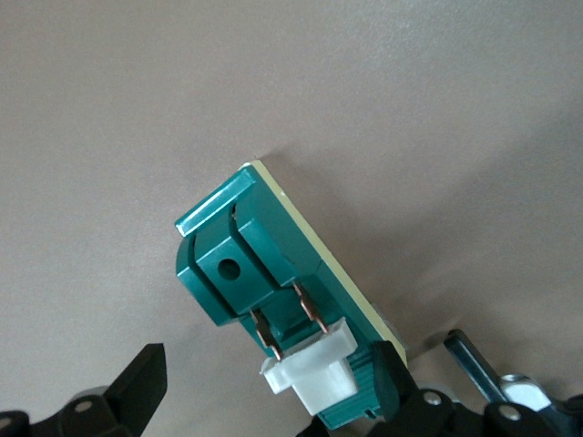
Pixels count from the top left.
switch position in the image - <246, 263>
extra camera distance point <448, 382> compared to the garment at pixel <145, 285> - Not found.
